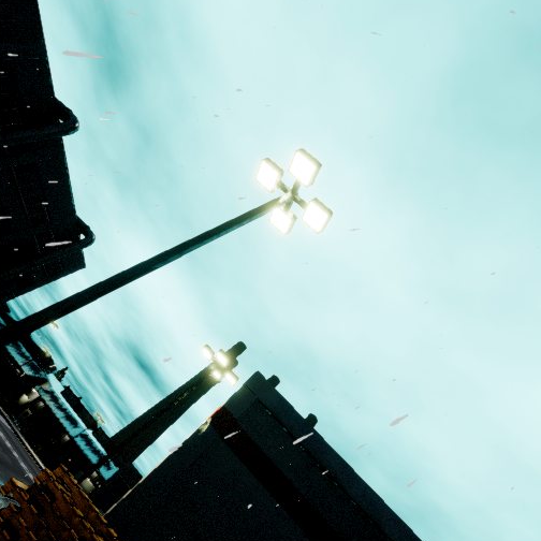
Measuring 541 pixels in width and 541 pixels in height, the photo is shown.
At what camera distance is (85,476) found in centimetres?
1338

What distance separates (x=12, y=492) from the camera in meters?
6.26

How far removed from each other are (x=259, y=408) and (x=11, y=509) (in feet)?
38.1

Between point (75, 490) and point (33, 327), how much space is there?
3381 mm

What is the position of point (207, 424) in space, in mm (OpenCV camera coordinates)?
(-2771, 6893, 15462)

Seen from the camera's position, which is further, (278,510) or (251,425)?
(251,425)

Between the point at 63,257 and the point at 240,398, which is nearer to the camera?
the point at 240,398

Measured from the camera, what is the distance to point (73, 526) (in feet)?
20.2

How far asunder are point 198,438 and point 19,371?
7508cm

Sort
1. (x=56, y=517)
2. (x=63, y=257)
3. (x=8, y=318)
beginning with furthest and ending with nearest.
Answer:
(x=8, y=318) > (x=63, y=257) > (x=56, y=517)

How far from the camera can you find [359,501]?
49.4ft

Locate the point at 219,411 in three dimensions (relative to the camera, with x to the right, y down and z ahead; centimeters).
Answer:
(-231, 652, 1593)

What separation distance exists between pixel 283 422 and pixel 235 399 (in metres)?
2.57

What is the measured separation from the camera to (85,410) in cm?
7888

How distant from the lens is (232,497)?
46.5 ft

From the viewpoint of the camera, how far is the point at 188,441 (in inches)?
584

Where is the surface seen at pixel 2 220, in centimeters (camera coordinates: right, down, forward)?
(-2343, -440, 3202)

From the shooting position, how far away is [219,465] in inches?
581

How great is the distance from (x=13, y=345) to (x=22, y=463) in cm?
4327

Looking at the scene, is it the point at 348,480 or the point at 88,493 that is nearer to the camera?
the point at 348,480

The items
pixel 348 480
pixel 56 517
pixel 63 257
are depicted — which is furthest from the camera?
pixel 63 257

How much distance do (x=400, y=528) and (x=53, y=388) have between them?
83.1 meters

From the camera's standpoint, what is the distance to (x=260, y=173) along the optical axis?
31.5ft
